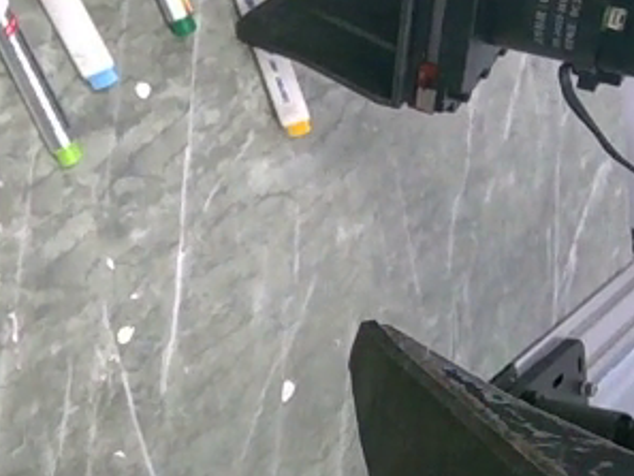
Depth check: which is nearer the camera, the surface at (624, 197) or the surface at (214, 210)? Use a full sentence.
Weighing the surface at (624, 197) against the surface at (214, 210) for camera distance, the nearer is the surface at (214, 210).

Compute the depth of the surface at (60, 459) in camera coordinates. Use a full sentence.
From the lens, the surface at (60, 459) is about 32.8 cm away.

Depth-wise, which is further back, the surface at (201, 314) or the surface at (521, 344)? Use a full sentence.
Of the surface at (201, 314) and the surface at (521, 344), the one farther from the camera is the surface at (521, 344).

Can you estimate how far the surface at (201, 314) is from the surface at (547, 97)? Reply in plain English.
Straight-line distance, the surface at (547, 97) to the surface at (201, 314): 34.6 cm.

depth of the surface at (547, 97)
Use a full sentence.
Measured from the camera, the surface at (547, 97) is 64.2 cm away.

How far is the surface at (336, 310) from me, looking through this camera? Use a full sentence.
The camera sees the surface at (336, 310) at a depth of 46.2 cm.

